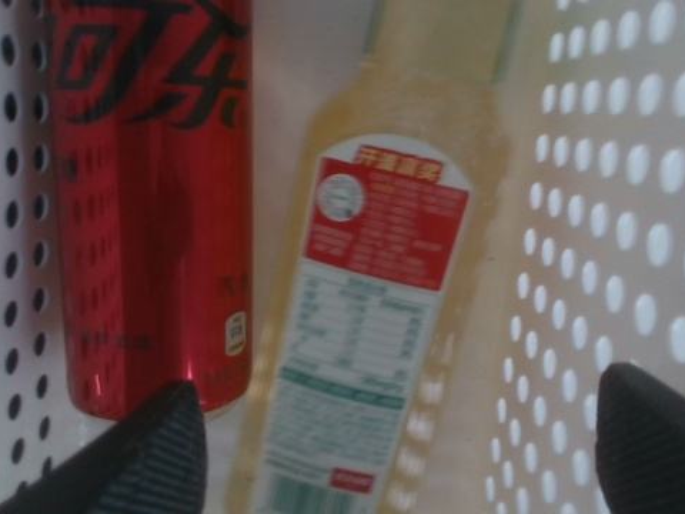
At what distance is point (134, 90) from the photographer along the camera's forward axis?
0.171 m

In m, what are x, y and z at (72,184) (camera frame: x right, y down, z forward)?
(-0.073, -0.019, 0.182)

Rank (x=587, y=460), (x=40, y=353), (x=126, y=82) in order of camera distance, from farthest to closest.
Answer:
(x=40, y=353) > (x=587, y=460) > (x=126, y=82)

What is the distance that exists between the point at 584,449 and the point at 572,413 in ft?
0.038

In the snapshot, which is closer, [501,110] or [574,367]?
[574,367]

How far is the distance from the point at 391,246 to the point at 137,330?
0.078 metres

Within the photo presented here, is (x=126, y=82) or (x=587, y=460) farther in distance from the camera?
(x=587, y=460)

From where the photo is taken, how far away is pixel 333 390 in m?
0.208

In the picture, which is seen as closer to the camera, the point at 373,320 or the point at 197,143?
the point at 197,143

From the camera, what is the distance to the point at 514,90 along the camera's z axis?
228 millimetres

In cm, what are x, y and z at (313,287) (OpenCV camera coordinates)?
(-0.9, 1.0, 20.5)

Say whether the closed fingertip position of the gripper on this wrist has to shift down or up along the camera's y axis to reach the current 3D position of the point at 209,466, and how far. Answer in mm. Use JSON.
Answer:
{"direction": "down", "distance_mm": 47}

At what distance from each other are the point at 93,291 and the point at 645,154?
0.165 m

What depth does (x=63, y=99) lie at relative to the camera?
0.583 ft

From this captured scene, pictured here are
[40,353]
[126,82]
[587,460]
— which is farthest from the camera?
[40,353]

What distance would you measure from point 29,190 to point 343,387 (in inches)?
4.63

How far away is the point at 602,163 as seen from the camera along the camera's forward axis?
20.3 centimetres

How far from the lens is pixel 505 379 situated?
23.9 cm

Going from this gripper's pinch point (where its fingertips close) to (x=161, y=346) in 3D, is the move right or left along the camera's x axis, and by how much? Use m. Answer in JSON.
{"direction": "left", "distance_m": 0.062}

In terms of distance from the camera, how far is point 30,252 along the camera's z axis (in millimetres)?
217

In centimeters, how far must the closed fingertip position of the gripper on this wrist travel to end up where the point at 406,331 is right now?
9.1

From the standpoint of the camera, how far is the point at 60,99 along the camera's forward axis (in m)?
0.178

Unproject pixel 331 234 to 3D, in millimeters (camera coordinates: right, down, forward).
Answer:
(-3, -7, 203)

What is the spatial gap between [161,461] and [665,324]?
14.8cm

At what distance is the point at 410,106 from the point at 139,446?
0.146 m

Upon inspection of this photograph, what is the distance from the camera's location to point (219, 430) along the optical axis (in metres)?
0.240

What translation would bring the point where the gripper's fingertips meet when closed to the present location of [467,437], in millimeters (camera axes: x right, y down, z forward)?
(36, 41, 131)
